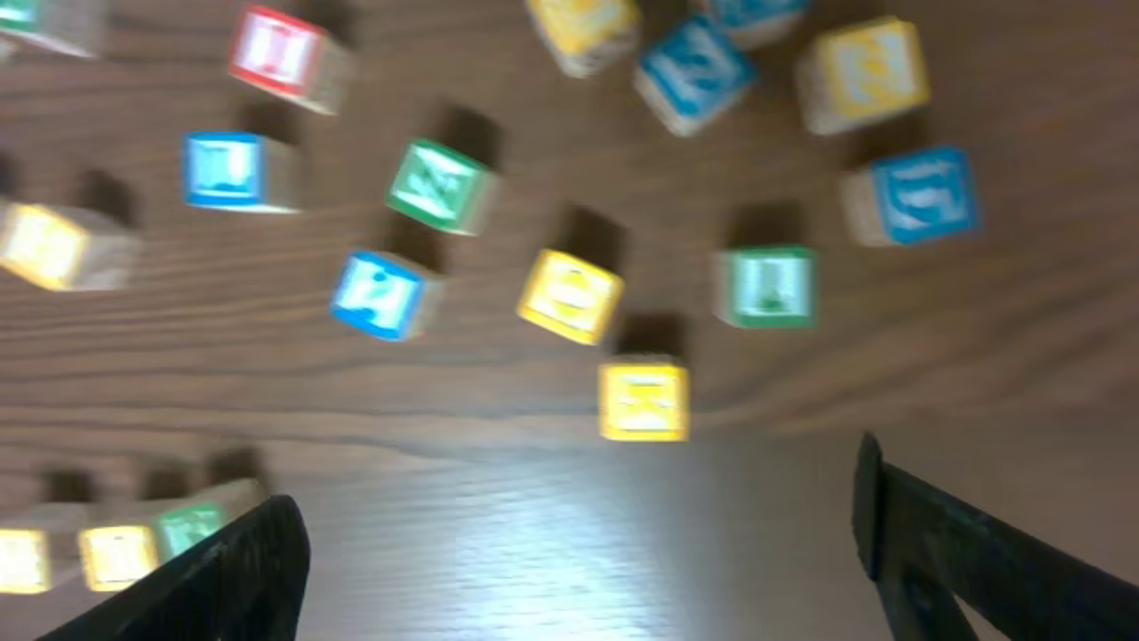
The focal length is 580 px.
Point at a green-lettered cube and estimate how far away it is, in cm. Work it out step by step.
Location: (445, 184)
Opposite edges: (427, 222), (459, 153)
Size in pixels = √((459 - 427)² + (222 - 153)²) = 76 px
Real size ≈ 3.0 cm
Distance from the camera = focal length · real size / size in pixels = 580 · 3.0 / 76 = 22.9 cm
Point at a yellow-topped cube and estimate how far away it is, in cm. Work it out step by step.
Location: (572, 294)
Opposite edges: (531, 279), (610, 315)
Size in pixels = √((610 - 531)² + (315 - 279)²) = 87 px
Real size ≈ 3.5 cm
Distance from the camera = focal length · real size / size in pixels = 580 · 3.5 / 87 = 23.3 cm
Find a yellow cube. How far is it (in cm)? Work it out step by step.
Location: (643, 385)
Opposite edges: (600, 401), (687, 401)
Size in pixels = 687 - 600 = 87 px
Real size ≈ 3.5 cm
Distance from the camera = focal length · real size / size in pixels = 580 · 3.5 / 87 = 23.3 cm
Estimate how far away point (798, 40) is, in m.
0.24
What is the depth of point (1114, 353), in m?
0.24
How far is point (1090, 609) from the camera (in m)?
0.06
